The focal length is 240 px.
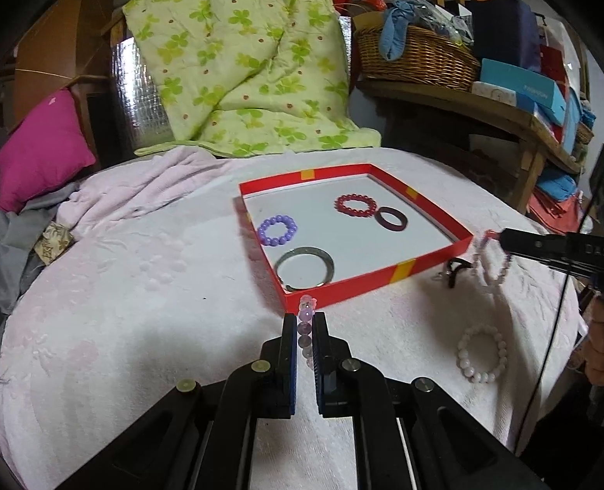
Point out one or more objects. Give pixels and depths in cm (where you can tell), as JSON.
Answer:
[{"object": "red tray", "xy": [378, 281], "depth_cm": 22.3}, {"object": "magenta cushion", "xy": [40, 151]}, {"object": "wicker basket", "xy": [417, 58]}, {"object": "pale pink textured cloth", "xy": [106, 322], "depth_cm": 19.4}, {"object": "wooden shelf", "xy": [456, 105], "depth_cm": 49.3}, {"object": "green clover-print quilt", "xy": [238, 70], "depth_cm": 66.3}]

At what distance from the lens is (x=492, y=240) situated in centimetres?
30.5

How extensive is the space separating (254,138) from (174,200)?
35.6 cm

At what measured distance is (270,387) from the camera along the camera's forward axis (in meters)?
0.07

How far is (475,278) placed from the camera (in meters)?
0.24

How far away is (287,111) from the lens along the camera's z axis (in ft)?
2.45

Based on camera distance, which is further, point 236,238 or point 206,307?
point 236,238

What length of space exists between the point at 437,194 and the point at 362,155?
0.27 metres

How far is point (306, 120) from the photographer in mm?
767

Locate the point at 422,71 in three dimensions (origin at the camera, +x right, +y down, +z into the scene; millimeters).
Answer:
(385, -566, 541)

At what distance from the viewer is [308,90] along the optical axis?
2.552 ft

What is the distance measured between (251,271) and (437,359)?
0.21 metres

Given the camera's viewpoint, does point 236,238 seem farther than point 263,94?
No

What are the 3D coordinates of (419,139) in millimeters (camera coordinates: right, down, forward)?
(550, -503, 948)

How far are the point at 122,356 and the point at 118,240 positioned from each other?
252mm

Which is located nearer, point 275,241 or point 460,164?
point 275,241

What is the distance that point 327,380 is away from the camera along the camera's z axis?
2.78 inches

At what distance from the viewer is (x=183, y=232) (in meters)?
0.33
